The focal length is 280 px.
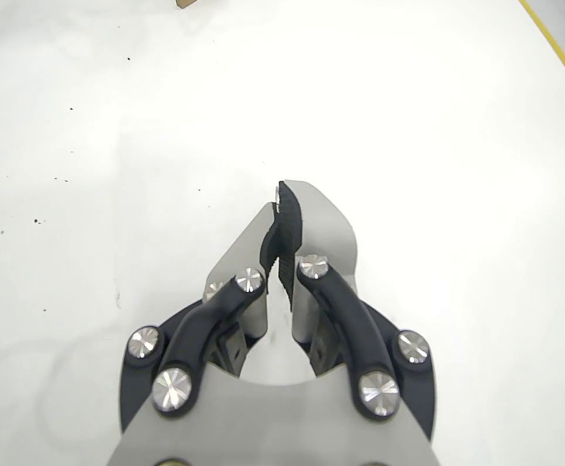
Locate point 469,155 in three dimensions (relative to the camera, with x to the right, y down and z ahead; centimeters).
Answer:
(14.6, -5.9, 21.3)

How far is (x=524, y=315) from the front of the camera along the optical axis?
0.619ft

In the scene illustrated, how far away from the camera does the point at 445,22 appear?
0.248 m

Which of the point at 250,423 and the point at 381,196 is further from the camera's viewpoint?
the point at 381,196

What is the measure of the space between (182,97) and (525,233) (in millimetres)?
268

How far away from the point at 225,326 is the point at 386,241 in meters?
0.138

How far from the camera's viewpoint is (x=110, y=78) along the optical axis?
0.624ft

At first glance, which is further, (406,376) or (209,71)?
(209,71)

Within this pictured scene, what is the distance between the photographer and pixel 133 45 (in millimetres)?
199

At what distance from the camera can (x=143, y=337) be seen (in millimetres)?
76

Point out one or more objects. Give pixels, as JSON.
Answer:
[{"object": "key", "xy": [278, 193]}]

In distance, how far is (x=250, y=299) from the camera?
86 mm

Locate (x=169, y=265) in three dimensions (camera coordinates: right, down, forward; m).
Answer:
(-0.065, 0.019, 0.166)

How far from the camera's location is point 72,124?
0.586 feet

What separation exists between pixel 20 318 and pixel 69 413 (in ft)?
0.196

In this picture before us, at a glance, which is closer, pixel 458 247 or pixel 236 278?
pixel 236 278

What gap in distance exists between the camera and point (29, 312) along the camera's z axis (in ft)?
0.495

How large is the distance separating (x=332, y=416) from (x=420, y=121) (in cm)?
22.3
